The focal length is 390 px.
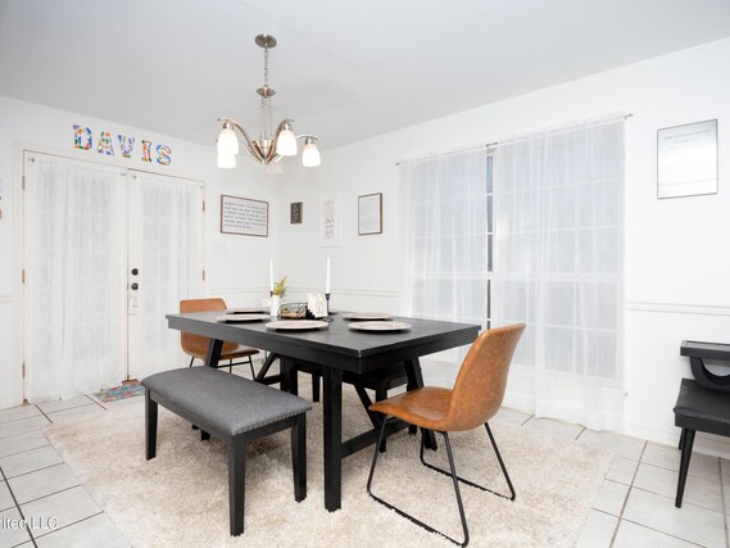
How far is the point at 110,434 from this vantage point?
2.48 m

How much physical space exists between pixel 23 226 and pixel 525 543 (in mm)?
3957

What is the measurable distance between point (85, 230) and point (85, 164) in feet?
1.88

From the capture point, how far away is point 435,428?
62.4 inches

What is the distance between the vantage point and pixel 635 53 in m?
2.44

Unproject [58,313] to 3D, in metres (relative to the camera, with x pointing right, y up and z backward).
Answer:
(-2.59, -0.34, -3.25)

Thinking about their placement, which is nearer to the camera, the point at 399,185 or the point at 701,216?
the point at 701,216

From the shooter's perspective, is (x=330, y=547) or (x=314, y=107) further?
(x=314, y=107)

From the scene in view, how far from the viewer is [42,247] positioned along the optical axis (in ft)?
10.4

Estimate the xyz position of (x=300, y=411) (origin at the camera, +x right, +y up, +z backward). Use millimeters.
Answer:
(-287, -613, -1745)

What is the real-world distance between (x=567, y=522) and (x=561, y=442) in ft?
2.91

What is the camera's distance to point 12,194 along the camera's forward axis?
3.03 m

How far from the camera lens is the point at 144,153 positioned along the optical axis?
3.72 m

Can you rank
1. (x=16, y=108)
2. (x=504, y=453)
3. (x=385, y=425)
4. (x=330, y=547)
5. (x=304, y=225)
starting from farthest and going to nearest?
(x=304, y=225)
(x=16, y=108)
(x=504, y=453)
(x=385, y=425)
(x=330, y=547)

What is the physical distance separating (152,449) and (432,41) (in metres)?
2.84

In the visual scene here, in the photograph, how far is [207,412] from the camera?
168 centimetres

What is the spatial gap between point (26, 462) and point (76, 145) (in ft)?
8.32

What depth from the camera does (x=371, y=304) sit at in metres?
4.03

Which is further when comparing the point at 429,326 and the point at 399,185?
the point at 399,185

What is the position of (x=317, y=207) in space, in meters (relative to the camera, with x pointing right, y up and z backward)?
(-0.55, 0.77, -4.51)

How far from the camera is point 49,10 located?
6.53ft

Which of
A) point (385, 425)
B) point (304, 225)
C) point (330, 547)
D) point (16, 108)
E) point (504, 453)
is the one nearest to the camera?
point (330, 547)

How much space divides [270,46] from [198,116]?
139cm
